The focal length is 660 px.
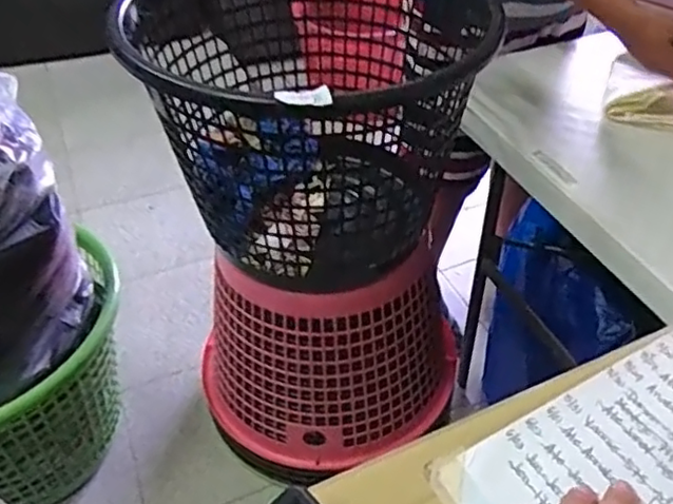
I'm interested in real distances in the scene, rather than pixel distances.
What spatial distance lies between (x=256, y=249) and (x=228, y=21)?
0.340m

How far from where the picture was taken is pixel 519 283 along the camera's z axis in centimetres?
120.8

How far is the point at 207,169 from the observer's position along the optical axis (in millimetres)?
834

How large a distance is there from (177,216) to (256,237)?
854mm

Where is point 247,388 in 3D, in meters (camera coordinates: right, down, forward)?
(-0.142, 0.219, 1.073)

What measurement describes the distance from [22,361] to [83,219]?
851mm

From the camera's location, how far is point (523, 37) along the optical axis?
1130mm

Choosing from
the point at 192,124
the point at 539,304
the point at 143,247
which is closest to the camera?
the point at 192,124

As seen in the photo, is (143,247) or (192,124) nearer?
(192,124)

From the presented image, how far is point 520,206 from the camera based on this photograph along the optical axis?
1233 millimetres

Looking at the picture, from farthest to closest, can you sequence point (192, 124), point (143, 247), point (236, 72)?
1. point (143, 247)
2. point (236, 72)
3. point (192, 124)

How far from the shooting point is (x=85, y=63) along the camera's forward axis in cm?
224.0

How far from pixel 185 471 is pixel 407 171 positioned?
71.5 cm

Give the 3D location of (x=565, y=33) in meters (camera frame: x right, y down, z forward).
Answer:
(0.429, -0.410, 1.214)

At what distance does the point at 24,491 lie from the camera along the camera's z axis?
103.8 centimetres

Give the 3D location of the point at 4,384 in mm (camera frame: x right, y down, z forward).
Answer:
(-430, 172, 887)

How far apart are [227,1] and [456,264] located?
1045 mm

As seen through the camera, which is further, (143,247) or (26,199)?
(143,247)

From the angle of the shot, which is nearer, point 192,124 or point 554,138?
point 192,124

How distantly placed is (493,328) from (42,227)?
2.997ft

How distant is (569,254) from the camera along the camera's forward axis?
1071 millimetres

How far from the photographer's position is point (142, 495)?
1.138 meters

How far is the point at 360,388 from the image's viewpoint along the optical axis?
39.93 inches
